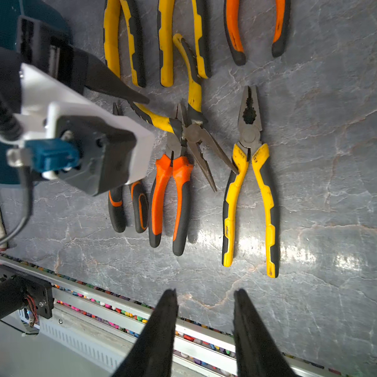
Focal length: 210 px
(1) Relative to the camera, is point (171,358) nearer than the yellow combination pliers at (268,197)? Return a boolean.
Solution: true
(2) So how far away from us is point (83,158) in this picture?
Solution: 10 cm
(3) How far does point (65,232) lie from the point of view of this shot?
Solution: 39 cm
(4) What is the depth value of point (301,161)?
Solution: 19 cm
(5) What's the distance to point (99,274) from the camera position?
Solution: 36 cm
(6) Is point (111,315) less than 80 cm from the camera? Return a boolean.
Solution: true
